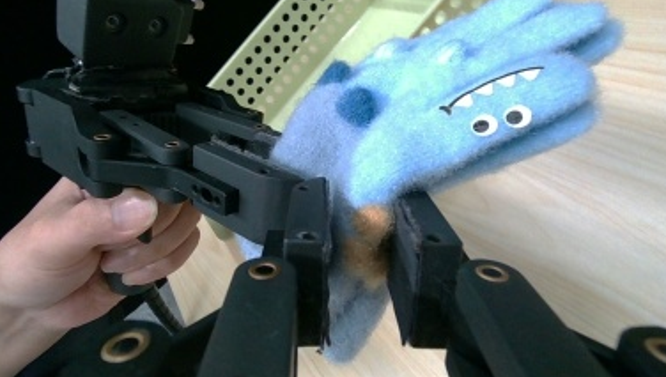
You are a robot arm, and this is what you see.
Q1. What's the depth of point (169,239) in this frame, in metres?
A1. 0.191 metres

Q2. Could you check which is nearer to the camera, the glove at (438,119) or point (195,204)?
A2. the glove at (438,119)

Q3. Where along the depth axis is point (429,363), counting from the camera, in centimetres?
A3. 22.4 centimetres

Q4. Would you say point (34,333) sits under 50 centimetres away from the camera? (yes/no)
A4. yes

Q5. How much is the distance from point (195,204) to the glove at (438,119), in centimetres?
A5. 8.4 centimetres

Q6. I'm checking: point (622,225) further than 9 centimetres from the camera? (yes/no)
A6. yes

